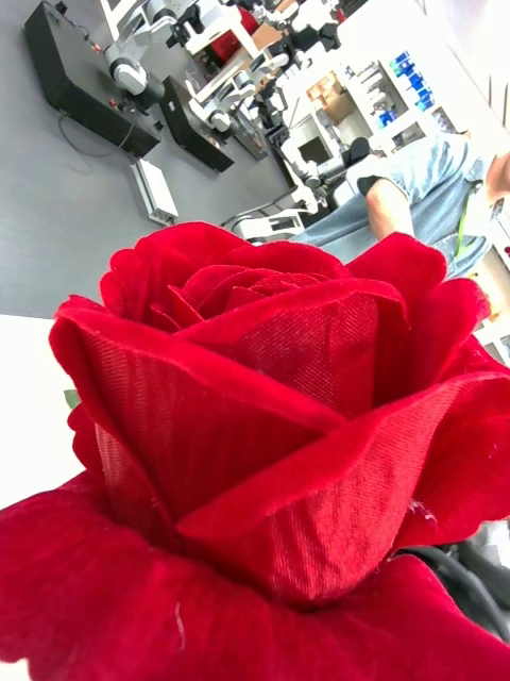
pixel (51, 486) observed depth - 0.459 m
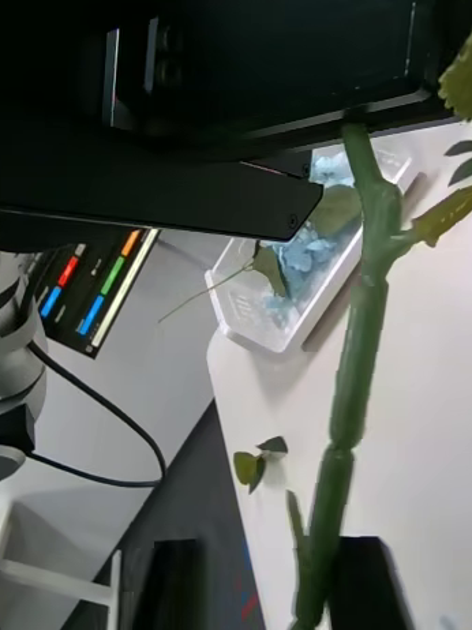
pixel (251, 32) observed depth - 0.088 m
